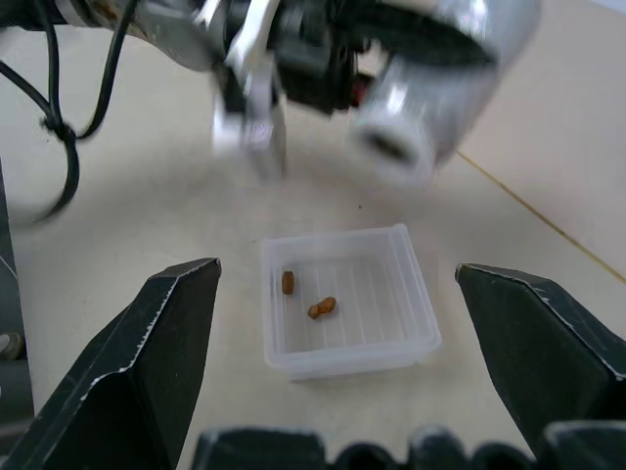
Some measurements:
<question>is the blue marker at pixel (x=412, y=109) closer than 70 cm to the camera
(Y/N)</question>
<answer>not visible</answer>
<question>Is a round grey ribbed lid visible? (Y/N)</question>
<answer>N</answer>
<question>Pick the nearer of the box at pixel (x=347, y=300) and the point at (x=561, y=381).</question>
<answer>the point at (x=561, y=381)</answer>
